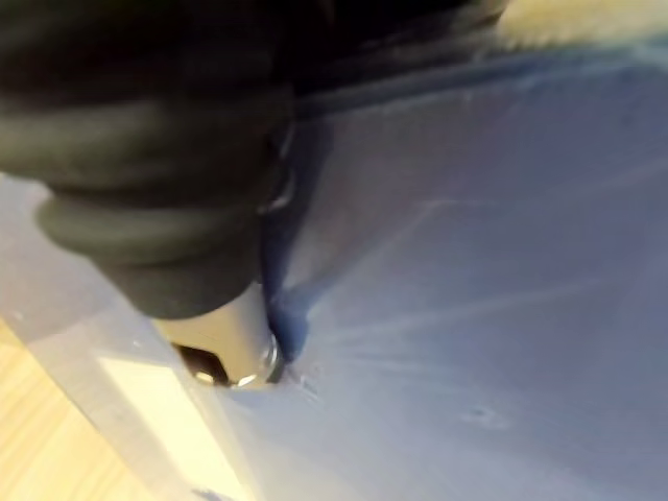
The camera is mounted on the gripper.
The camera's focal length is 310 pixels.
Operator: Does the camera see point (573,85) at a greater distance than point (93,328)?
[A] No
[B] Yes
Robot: [A] No
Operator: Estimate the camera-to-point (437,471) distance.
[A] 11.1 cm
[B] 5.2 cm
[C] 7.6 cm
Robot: [A] 11.1 cm
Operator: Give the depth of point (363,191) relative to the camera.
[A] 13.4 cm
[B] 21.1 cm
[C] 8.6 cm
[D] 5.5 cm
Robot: [C] 8.6 cm
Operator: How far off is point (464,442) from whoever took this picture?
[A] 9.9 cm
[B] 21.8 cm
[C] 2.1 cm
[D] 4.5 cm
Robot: [A] 9.9 cm
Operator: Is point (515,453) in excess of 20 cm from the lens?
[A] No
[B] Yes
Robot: [A] No
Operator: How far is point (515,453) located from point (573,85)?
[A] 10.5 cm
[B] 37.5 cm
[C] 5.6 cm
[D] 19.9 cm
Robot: [A] 10.5 cm
